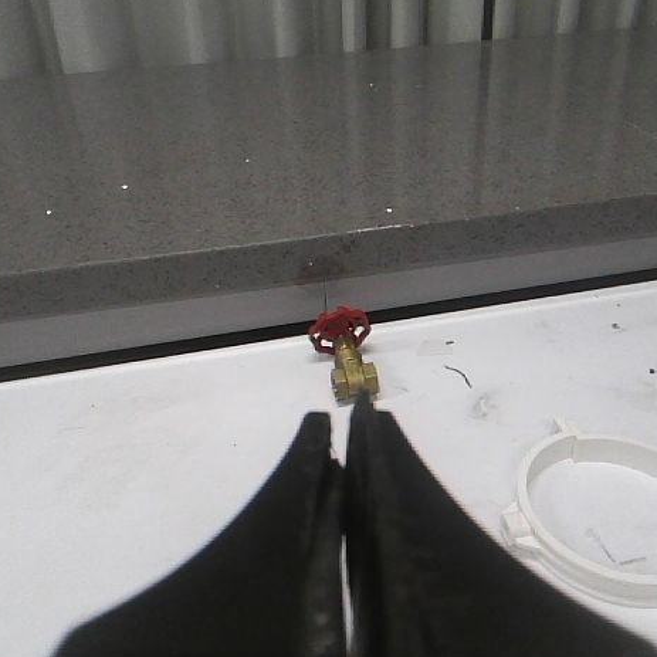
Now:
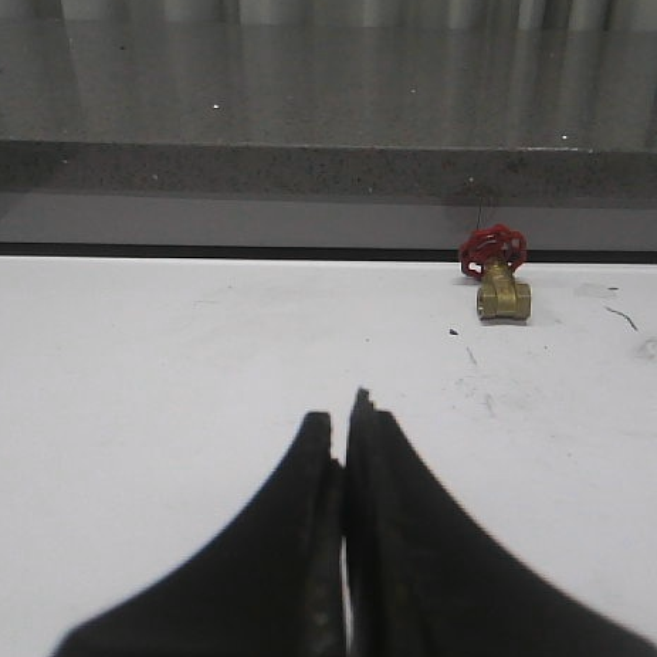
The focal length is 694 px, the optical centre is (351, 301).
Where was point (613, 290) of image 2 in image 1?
[450, 344]
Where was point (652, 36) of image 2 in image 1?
[467, 50]
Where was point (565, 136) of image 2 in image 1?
[390, 210]
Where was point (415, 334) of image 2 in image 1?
[277, 429]
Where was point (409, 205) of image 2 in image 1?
[257, 293]
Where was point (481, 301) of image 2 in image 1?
[335, 383]
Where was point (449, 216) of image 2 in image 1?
[296, 296]
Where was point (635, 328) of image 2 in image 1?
[469, 385]
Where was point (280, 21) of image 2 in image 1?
[106, 68]
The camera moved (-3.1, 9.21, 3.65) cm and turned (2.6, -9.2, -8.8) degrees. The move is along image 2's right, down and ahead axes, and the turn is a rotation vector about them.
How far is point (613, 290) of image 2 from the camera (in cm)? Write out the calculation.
In image 1: (450, 344)
Lens distortion: small
With the camera's turn undone = (450, 344) rotated by (-2.6, 9.2, 8.8) degrees = (557, 402)
Disparity in y = 402 - 290 = 112 px
Pixels from centre = 402 - 301 = 101 px
Depth = (focal length * move down - pixels from centre * move ahead) / disparity = (694 * 9.21 - 101 * 3.65) / 112 = (6391.74 - 368.65) / 112 = 6023.09 / 112 = 53.8 cm
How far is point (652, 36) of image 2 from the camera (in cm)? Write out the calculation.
In image 1: (467, 50)
Lens distortion: small
With the camera's turn undone = (467, 50) rotated by (-2.6, 9.2, 8.8) degrees = (619, 104)
Disparity in y = 104 - 36 = 68 px
Pixels from centre = 104 - 301 = -197 px
Depth = (focal length * move down - pixels from centre * move ahead) / disparity = (694 * 9.21 - (-197) * 3.65) / 68 = (6391.74 - (-719.05)) / 68 = 7110.79 / 68 = 104.6 cm
